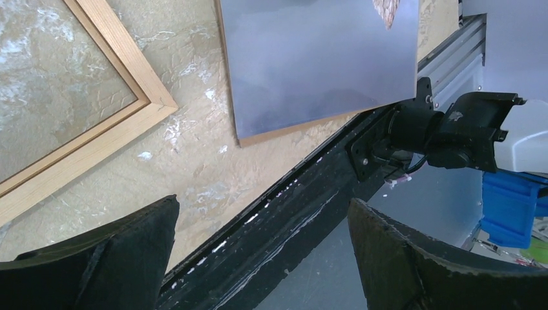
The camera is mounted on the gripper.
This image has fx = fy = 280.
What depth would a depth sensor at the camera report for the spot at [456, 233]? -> 694 mm
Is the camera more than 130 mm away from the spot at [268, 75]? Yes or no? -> yes
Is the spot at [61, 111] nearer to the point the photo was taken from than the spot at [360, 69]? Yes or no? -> yes
